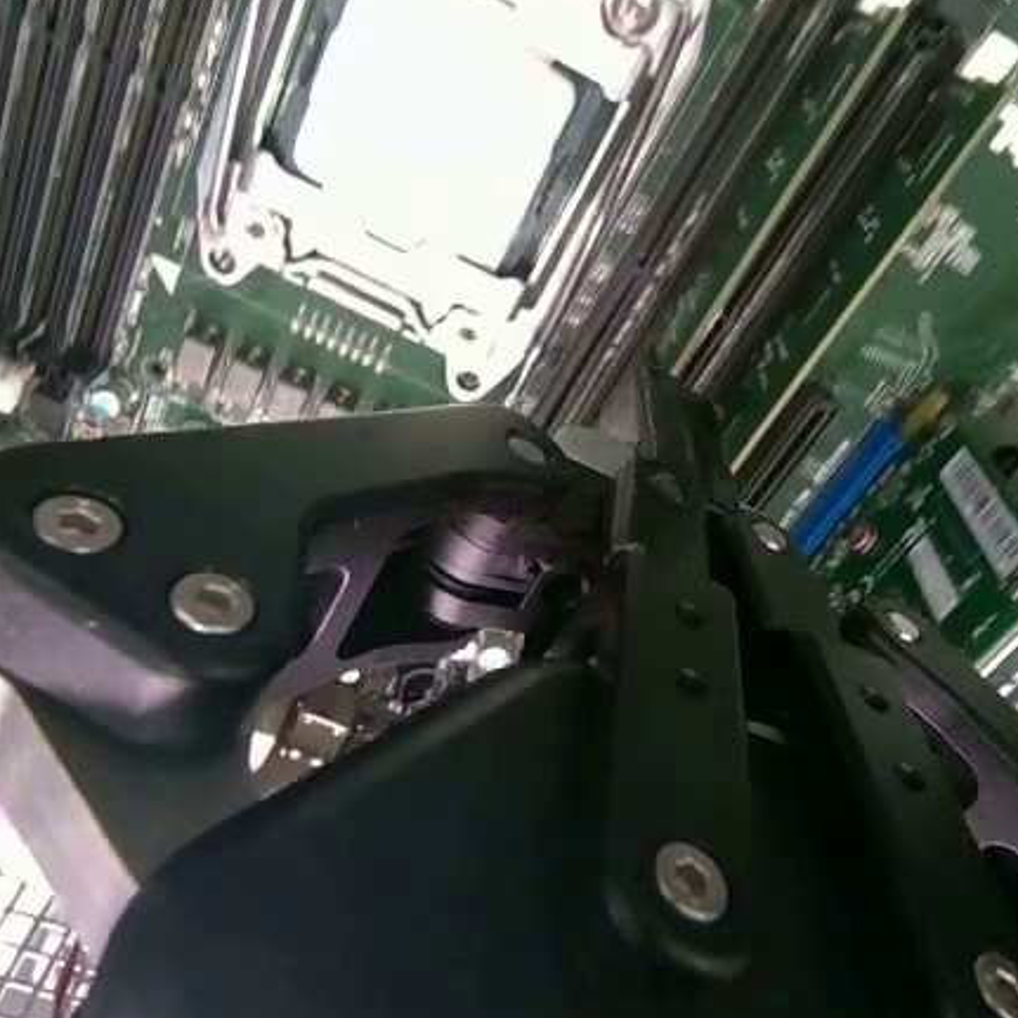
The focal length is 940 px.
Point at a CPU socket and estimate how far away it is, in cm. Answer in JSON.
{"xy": [454, 88], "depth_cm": 16.8}
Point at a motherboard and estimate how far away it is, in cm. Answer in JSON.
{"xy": [251, 166], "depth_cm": 17.7}
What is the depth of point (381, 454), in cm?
10.2
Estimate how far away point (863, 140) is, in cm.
17.3
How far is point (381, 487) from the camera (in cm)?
9.7
